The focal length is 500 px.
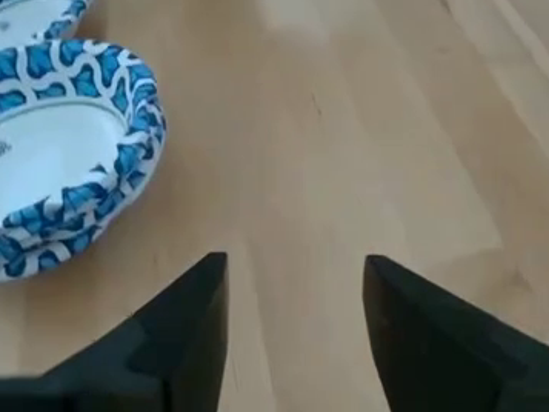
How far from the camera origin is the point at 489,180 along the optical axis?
0.989 feet

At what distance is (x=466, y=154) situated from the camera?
1.033ft

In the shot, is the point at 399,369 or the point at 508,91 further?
the point at 508,91

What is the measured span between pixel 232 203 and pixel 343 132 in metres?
0.09

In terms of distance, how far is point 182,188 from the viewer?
1.103ft

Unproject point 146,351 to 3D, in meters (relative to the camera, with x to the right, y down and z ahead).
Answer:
(-0.017, 0.019, 0.064)

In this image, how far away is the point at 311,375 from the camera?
0.830 feet

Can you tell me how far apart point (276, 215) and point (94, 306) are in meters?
0.12

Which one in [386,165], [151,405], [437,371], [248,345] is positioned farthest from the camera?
[386,165]

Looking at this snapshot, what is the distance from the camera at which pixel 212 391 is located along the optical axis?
0.09 meters

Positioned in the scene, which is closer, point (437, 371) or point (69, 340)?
point (437, 371)

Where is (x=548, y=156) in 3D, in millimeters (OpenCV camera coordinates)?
(165, -30, 304)

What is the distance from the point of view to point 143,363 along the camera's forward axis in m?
0.06

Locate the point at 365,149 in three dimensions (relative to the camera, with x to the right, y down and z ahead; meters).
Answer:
(0.060, -0.037, 0.330)

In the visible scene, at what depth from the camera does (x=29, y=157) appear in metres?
0.34

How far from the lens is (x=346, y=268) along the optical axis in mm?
284

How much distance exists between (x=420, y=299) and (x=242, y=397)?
0.19 meters

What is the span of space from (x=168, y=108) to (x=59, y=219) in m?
0.15

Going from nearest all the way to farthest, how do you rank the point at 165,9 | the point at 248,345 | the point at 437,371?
the point at 437,371 → the point at 248,345 → the point at 165,9

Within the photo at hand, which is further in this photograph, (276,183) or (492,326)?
(276,183)

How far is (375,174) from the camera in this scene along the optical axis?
12.51 inches

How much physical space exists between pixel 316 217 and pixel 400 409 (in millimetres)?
218

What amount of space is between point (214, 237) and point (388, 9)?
9.59 inches
